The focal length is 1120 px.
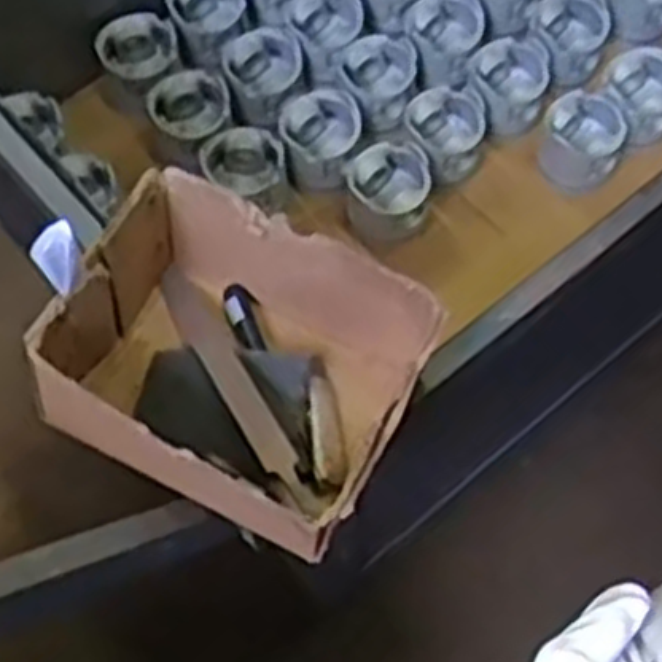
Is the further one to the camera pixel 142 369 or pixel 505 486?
pixel 505 486

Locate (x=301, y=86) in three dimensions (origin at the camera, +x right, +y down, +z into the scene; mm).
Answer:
(-33, -279, 1313)

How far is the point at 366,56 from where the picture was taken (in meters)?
1.302

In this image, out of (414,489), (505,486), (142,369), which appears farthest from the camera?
(505,486)

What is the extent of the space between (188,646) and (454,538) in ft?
1.067

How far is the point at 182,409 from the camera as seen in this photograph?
0.679m

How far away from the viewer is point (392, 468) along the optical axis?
1.172 m

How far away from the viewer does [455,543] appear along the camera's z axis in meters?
1.285

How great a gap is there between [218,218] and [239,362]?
0.091m

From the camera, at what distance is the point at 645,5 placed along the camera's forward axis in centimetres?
134.2

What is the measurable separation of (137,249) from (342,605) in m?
0.659

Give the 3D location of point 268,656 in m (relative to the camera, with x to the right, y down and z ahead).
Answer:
(-0.070, 0.363, 1.234)

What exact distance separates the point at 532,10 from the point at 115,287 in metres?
0.834

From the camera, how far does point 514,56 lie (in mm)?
1295

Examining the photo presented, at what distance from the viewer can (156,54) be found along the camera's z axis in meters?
1.320

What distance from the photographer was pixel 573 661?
396 millimetres

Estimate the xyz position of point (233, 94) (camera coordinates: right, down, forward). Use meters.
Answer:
(-0.110, -0.265, 1.293)

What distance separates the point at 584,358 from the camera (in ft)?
4.525

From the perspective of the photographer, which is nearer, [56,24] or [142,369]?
[142,369]

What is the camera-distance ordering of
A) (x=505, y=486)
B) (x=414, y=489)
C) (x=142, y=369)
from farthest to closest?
(x=505, y=486) > (x=414, y=489) > (x=142, y=369)

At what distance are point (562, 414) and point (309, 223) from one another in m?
0.388

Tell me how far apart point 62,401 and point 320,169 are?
678mm

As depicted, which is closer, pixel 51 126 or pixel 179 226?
pixel 179 226
